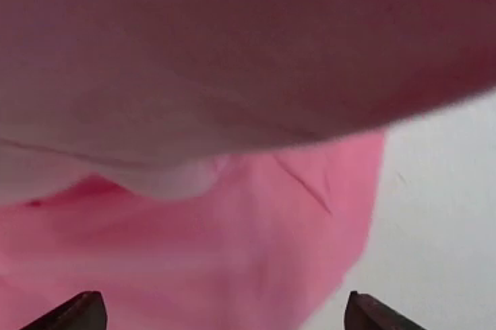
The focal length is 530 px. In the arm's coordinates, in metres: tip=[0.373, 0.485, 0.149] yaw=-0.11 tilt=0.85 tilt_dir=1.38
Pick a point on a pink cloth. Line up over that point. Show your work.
Pink cloth: at (208, 279)
Spot straight below the gripper: (205, 253)
Gap right in the image: about 0.001 m
Gap up in the image: about -0.013 m
Image right, in the arm's axes = (cos(yaw), sin(yaw)) = (cos(-0.11), sin(-0.11)) = (0.994, -0.110)
Image up, in the arm's axes = (-sin(yaw), cos(yaw)) = (0.110, 0.994)
Move = gap right * image right + gap up * image up = 0.001 * (0.994, -0.110) + (-0.013) * (0.110, 0.994) = (0.000, -0.013) m
Target = tip + move = (0.373, 0.485) + (0.000, -0.013) = (0.373, 0.472) m
Length of the move = sqrt(0.000^2 + (-0.013)^2) = 0.013 m
Lined up before moving (within 0.02 m)? 0.013 < 0.02, so yes
